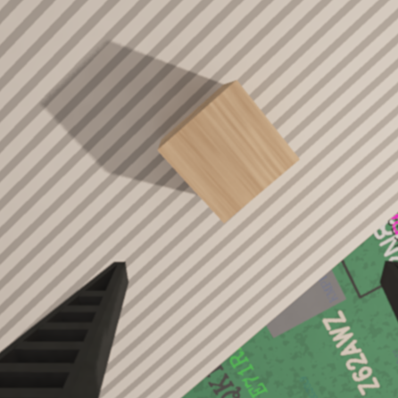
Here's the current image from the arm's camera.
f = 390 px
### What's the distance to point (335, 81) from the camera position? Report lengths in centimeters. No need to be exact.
23cm

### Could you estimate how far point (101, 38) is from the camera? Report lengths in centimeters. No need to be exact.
22cm

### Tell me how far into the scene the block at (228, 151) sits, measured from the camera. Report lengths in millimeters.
189mm

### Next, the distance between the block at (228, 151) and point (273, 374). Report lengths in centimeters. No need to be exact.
18cm

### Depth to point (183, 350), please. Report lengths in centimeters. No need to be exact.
27cm

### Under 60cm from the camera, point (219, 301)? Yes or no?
yes

